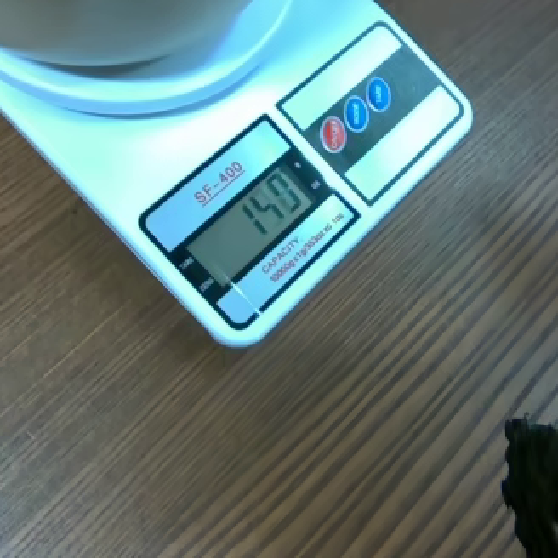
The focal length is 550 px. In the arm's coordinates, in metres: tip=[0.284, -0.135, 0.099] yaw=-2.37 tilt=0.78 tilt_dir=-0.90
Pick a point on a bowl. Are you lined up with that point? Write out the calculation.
Bowl: at (116, 14)
Spot straight below the gripper: (226, 440)
Offset right in the image ≈ -0.038 m
Offset up in the image ≈ 0.108 m
Image right, in the arm's axes = (cos(yaw), sin(yaw)) = (cos(-2.37), sin(-2.37)) = (-0.717, -0.697)
Image up, in the arm's axes = (-sin(yaw), cos(yaw)) = (0.697, -0.717)
Move = offset right × image right + offset up × image up = -0.038 × (-0.717, -0.697) + 0.108 × (0.697, -0.717) = (0.103, -0.051) m
New position = tip + move = (0.284, -0.135) + (0.103, -0.051) = (0.387, -0.186) m
Distance to move = √(0.103² + (-0.051)²) = 0.115 m
Lined up (within 0.02 m)? 0.115 ≥ 0.02, so no
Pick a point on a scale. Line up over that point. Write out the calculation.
Scale: at (242, 148)
Spot straight below the gripper: (226, 440)
Offset right in the image ≈ 0.001 m
Offset up in the image ≈ 0.106 m
Image right, in the arm's axes = (cos(yaw), sin(yaw)) = (cos(-2.37), sin(-2.37)) = (-0.717, -0.697)
Image up, in the arm's axes = (-sin(yaw), cos(yaw)) = (0.697, -0.717)
Move = offset right × image right + offset up × image up = 0.001 × (-0.717, -0.697) + 0.106 × (0.697, -0.717) = (0.073, -0.077) m
New position = tip + move = (0.284, -0.135) + (0.073, -0.077) = (0.357, -0.212) m
Distance to move = √(0.073² + (-0.077)²) = 0.106 m
Lined up before the move (within 0.02 m)? 0.106 ≥ 0.02, so no
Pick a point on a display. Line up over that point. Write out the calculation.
Display: at (267, 208)
Spot straight below the gripper: (226, 440)
Offset right in the image ≈ 0.012 m
Offset up in the image ≈ 0.084 m
Image right, in the arm's axes = (cos(yaw), sin(yaw)) = (cos(-2.37), sin(-2.37)) = (-0.717, -0.697)
Image up, in the arm's axes = (-sin(yaw), cos(yaw)) = (0.697, -0.717)
Move = offset right × image right + offset up × image up = 0.012 × (-0.717, -0.697) + 0.084 × (0.697, -0.717) = (0.050, -0.069) m
New position = tip + move = (0.284, -0.135) + (0.050, -0.069) = (0.334, -0.204) m
Distance to move = √(0.050² + (-0.069)²) = 0.085 m
Lined up before the move (within 0.02 m)? 0.085 ≥ 0.02, so no
